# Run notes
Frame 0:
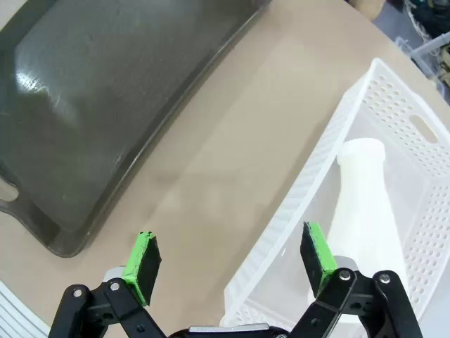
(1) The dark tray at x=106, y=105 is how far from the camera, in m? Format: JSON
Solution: {"answer_m": 0.236}
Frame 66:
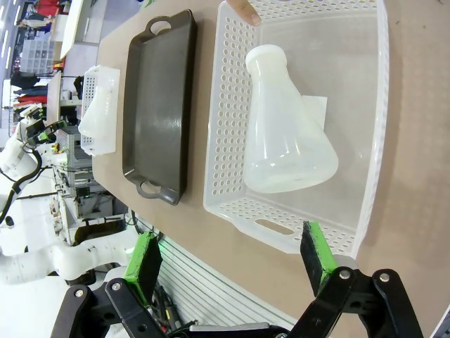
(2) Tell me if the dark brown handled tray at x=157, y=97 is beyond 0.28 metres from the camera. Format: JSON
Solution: {"answer": true}
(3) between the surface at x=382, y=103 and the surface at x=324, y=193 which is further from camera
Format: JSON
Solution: {"answer": "surface at x=324, y=193"}
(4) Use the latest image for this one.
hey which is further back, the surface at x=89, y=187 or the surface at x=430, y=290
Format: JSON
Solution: {"answer": "surface at x=89, y=187"}
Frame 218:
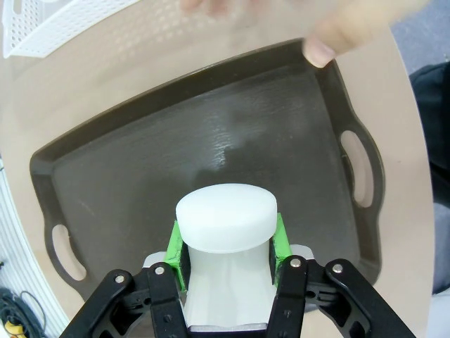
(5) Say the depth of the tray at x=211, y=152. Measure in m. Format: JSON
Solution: {"answer_m": 0.266}
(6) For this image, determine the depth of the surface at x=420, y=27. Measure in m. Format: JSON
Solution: {"answer_m": 0.884}
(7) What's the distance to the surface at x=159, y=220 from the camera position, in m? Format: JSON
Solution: {"answer_m": 0.284}
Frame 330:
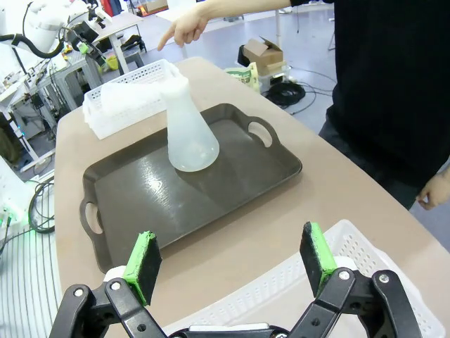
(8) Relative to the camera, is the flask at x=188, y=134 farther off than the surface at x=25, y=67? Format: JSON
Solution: {"answer": false}
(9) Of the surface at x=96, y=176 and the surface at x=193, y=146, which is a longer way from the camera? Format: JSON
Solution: {"answer": "surface at x=96, y=176"}
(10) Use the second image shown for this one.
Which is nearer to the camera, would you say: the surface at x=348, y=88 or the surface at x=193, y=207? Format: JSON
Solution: {"answer": "surface at x=348, y=88"}
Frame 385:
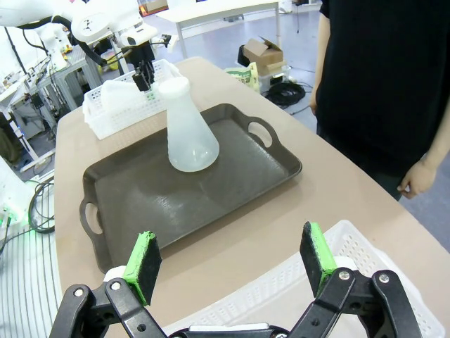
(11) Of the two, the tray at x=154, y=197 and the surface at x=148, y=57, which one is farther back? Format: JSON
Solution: {"answer": "surface at x=148, y=57"}
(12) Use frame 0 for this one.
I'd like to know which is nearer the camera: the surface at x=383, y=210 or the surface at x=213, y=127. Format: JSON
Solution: {"answer": "surface at x=383, y=210"}
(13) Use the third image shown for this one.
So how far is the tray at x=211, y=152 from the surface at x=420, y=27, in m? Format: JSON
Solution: {"answer_m": 1.434}
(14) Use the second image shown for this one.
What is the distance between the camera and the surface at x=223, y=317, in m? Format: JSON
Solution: {"answer_m": 0.704}
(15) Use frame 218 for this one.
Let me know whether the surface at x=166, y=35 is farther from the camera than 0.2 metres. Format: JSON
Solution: {"answer": true}
